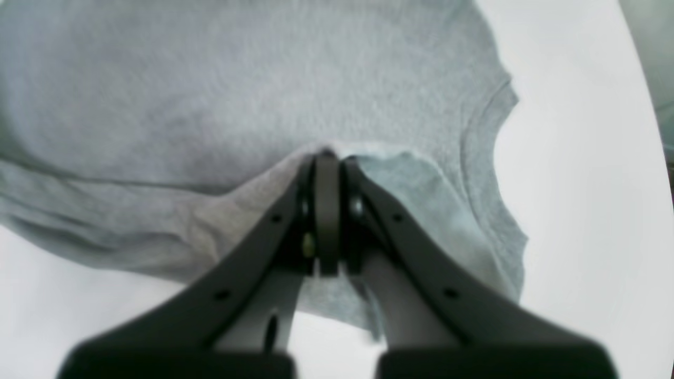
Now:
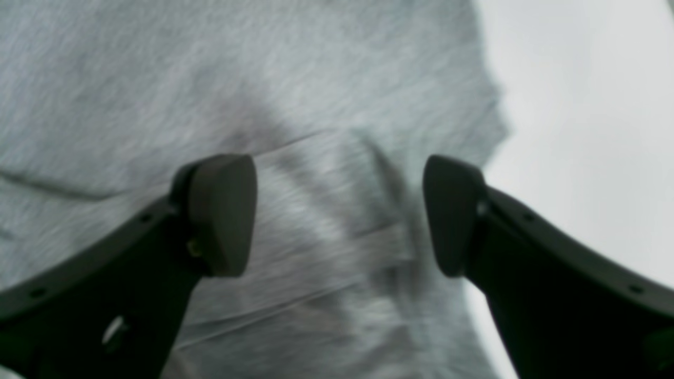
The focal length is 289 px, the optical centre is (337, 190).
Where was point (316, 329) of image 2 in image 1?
hidden
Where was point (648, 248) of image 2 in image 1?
[590, 180]
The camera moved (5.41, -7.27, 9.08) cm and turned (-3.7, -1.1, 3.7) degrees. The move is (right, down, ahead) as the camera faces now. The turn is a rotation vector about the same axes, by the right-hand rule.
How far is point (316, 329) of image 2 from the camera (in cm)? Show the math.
In image 1: hidden, so can't triangulate
Depth ≈ 16.0 cm
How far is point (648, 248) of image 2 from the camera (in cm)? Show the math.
In image 1: (590, 180)
Lens distortion: too large to triangulate
Depth ≈ 16.1 cm
